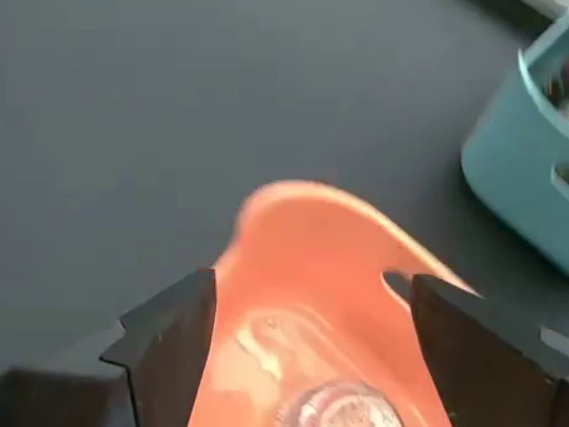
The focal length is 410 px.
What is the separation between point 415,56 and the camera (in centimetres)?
29.2

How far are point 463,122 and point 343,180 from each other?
102 mm

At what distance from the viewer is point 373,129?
0.26 metres

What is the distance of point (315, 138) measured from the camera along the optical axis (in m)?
0.24

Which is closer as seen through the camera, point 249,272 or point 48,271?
point 249,272

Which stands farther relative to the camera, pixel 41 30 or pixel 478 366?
pixel 41 30

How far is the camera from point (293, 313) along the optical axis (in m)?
0.18

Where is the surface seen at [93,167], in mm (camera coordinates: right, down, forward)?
(-101, -24, 212)

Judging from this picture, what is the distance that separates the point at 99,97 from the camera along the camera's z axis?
23.2 centimetres

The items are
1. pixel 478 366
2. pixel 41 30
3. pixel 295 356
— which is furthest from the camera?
pixel 41 30

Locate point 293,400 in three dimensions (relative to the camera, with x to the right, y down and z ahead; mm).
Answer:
(3, 75, 163)

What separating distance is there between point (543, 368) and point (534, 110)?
0.518 feet

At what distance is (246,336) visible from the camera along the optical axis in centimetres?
17.1

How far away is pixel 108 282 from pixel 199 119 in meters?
0.10

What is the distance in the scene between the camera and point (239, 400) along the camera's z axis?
161 mm

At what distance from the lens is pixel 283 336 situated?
0.17 metres

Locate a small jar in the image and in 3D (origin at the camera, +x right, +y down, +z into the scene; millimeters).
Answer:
(334, 412), at (20, 80, 162)

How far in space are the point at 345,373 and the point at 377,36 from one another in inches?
9.24
